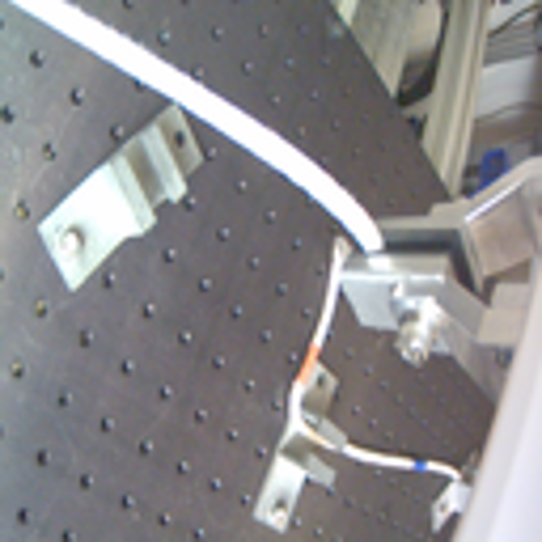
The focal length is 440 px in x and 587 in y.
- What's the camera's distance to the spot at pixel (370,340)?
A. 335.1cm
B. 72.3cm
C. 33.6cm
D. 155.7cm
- C. 33.6cm
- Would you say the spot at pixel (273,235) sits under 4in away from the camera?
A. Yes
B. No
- B. No
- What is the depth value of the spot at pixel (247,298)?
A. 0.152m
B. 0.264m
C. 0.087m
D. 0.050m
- B. 0.264m
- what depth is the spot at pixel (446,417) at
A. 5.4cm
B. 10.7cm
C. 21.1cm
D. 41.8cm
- D. 41.8cm
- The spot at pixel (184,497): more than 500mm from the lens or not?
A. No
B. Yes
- A. No
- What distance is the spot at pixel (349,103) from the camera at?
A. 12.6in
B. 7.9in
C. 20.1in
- A. 12.6in
